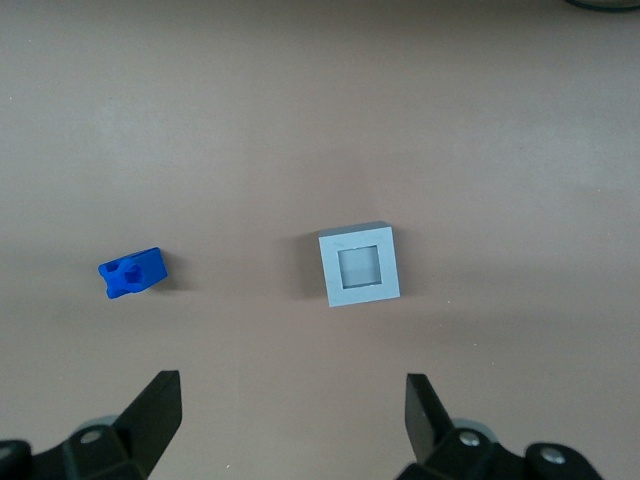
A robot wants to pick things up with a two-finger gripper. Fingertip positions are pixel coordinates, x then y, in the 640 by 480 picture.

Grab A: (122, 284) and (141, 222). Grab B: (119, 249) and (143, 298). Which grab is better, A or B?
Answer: B

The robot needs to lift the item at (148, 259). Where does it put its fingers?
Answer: [[120, 305], [140, 245]]

